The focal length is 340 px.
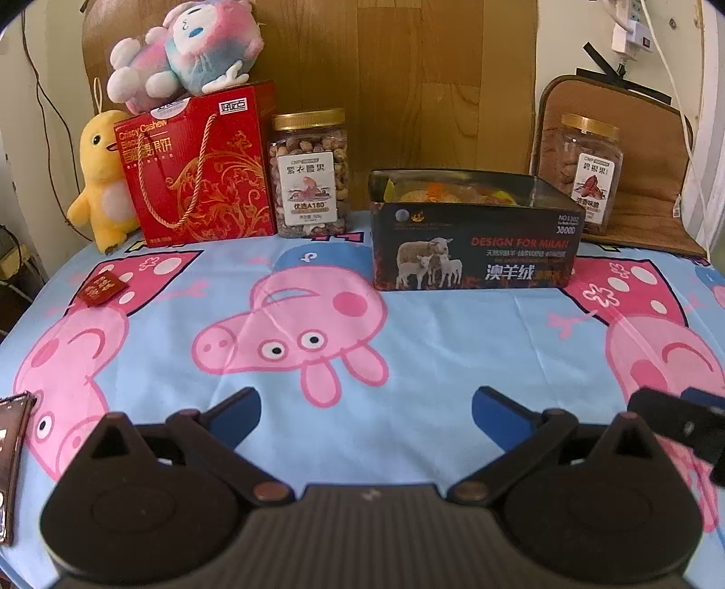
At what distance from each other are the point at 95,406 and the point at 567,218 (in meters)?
0.436

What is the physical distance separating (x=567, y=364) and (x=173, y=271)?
1.353 ft

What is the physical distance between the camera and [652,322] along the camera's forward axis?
0.837 ft

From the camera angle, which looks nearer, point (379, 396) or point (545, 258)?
point (379, 396)

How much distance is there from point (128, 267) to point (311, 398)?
1.145 ft

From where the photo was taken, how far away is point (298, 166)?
1.141 feet

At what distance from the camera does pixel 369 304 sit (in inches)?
11.38

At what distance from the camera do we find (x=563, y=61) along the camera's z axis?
34.7 centimetres

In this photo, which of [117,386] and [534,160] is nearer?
[117,386]

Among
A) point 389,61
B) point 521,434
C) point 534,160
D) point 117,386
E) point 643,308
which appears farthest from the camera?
point 534,160

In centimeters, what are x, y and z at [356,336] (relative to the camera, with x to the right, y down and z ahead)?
(-1.1, 2.0, 26.0)

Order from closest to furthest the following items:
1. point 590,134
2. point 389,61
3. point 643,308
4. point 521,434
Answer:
point 521,434
point 643,308
point 590,134
point 389,61

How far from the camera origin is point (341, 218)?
0.398m

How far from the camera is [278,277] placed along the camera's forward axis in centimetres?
32.9

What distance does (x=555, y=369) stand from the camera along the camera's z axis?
0.224m

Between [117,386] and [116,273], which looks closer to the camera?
[117,386]

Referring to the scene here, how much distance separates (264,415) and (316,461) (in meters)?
0.048

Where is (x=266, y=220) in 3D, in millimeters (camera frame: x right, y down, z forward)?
(-133, -115, 402)

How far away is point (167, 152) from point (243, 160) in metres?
0.105

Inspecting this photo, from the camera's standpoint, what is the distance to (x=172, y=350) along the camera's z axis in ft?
0.811

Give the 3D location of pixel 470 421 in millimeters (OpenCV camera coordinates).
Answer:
(63, 69, 198)

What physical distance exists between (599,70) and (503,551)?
625 mm

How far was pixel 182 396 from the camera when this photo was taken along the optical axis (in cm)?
21.3
